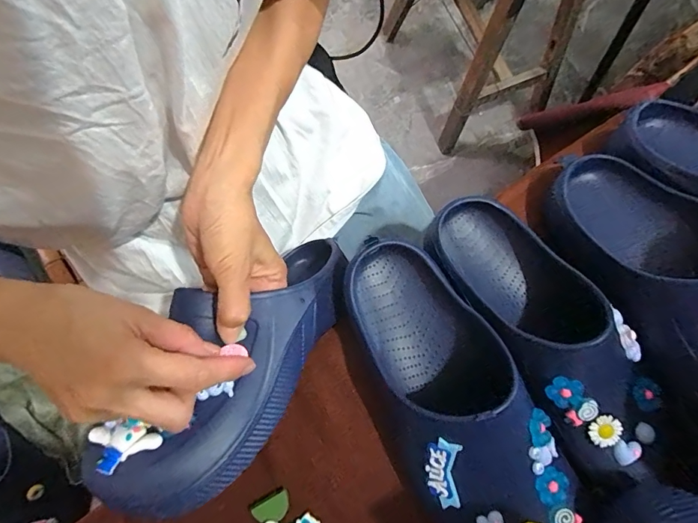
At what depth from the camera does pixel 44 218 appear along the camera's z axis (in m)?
0.294

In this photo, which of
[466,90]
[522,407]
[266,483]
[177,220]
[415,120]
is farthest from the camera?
[415,120]

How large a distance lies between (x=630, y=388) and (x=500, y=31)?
0.755 meters

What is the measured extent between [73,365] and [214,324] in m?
0.093

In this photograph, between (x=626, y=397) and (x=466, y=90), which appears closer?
(x=626, y=397)

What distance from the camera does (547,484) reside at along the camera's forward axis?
299 millimetres

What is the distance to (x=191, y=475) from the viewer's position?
0.268m

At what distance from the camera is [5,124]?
217 mm

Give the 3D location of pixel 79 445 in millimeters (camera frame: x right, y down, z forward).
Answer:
(-529, 360, 834)

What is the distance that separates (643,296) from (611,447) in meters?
0.117

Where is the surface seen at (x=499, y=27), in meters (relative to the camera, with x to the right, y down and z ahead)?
(0.298, -0.463, 0.820)

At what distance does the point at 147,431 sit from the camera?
27.9 centimetres

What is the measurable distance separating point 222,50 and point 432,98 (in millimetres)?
1014

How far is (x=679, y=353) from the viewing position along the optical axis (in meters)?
0.316

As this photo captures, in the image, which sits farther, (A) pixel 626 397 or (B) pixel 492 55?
(B) pixel 492 55

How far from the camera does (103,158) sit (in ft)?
0.863

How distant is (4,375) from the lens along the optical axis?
0.830 metres

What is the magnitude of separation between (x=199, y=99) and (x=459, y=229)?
234mm

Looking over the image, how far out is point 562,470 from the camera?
302 mm

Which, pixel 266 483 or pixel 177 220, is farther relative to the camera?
pixel 177 220

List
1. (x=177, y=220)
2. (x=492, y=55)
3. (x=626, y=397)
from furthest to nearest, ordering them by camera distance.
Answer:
(x=492, y=55), (x=177, y=220), (x=626, y=397)

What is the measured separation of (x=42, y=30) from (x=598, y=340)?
14.24 inches

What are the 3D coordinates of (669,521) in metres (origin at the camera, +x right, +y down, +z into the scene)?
(0.193, 0.157, 0.256)
